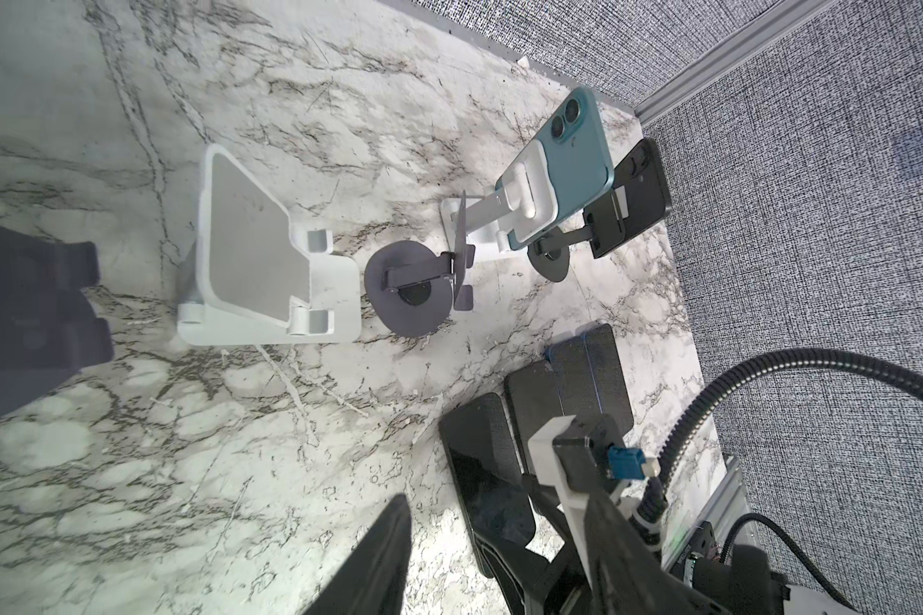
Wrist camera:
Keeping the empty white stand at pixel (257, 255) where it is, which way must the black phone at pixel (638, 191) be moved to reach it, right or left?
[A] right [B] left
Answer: B
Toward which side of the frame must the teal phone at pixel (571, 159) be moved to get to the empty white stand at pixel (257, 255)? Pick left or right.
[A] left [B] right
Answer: A
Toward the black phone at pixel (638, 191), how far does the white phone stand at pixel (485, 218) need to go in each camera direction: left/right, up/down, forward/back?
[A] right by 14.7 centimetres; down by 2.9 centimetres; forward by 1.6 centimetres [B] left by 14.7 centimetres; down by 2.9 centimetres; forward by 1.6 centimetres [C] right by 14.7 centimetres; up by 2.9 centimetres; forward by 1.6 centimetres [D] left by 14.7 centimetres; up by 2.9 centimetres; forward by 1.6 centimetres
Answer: C
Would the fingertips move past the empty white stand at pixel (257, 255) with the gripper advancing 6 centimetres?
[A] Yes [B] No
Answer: B
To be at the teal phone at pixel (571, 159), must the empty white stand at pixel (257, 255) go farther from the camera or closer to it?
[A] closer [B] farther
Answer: B
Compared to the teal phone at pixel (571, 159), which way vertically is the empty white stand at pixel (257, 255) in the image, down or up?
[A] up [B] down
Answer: B
